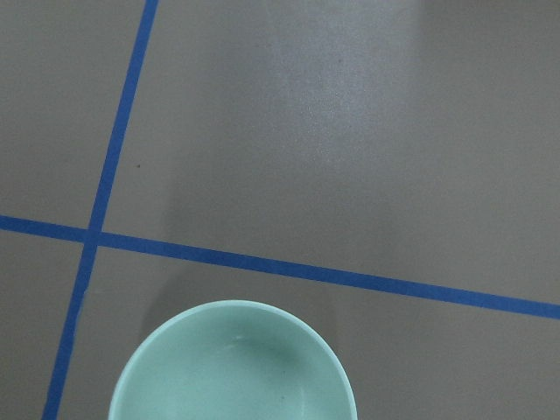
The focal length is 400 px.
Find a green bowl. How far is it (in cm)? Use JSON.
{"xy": [228, 359], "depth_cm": 26.8}
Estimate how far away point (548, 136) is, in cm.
30.5
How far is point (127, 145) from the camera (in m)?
0.298
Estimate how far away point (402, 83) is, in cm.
31.0
